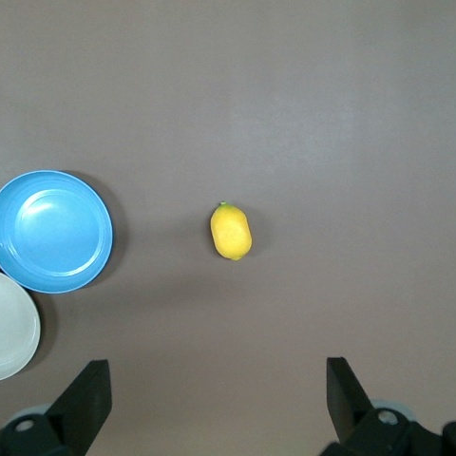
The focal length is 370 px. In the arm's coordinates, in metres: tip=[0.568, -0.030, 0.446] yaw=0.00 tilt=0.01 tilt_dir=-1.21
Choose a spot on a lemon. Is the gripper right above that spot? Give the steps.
Lemon: pixel (231, 232)
Where the gripper would land: (232, 235)
Offset right in the image ≈ -0.002 m
Offset up in the image ≈ 0.006 m
Image right, in the arm's axes = (cos(yaw), sin(yaw)) = (cos(0.00), sin(0.00)) = (1.000, 0.000)
Image up, in the arm's axes = (-sin(yaw), cos(yaw)) = (0.000, 1.000)
Move = offset right × image right + offset up × image up = -0.002 × (1.000, 0.000) + 0.006 × (0.000, 1.000) = (-0.002, 0.006) m
New position = tip + move = (0.568, -0.030) + (-0.002, 0.006) = (0.566, -0.024) m
Distance to move = √((-0.002)² + 0.006²) = 0.006 m
Lined up (within 0.02 m)? 0.006 < 0.02, so yes
